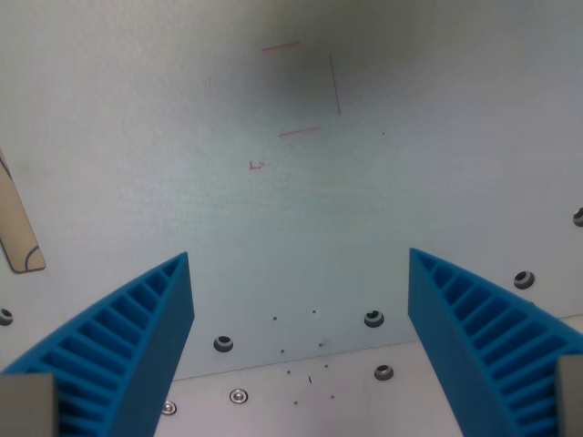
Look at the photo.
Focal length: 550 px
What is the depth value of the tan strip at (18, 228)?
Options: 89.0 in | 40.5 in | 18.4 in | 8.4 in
18.4 in
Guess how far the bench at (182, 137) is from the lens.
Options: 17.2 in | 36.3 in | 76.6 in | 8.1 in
17.2 in
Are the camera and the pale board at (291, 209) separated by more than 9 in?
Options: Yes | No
Yes
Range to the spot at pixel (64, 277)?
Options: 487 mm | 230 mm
487 mm
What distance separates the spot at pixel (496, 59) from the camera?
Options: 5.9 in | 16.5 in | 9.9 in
16.5 in
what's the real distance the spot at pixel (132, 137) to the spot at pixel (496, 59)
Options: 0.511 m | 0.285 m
0.285 m
